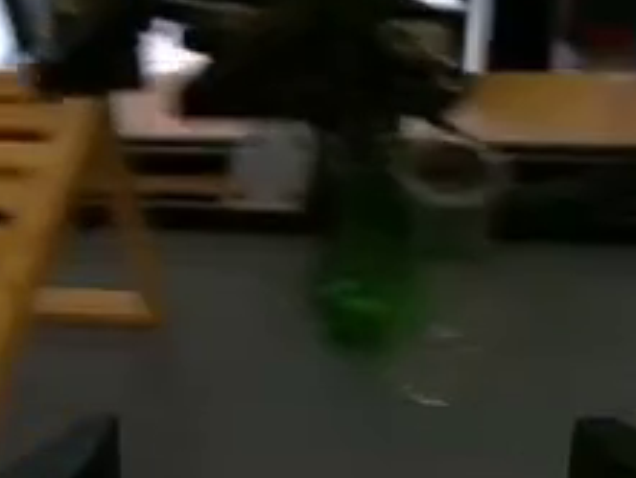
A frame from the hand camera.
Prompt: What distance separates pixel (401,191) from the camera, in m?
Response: about 0.50 m

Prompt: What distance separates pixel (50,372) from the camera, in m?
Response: about 0.52 m

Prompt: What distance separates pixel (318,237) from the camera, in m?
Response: about 0.59 m

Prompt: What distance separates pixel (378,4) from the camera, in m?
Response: about 0.32 m

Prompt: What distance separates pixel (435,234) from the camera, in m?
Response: about 0.55 m

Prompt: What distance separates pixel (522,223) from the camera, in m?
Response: about 0.57 m

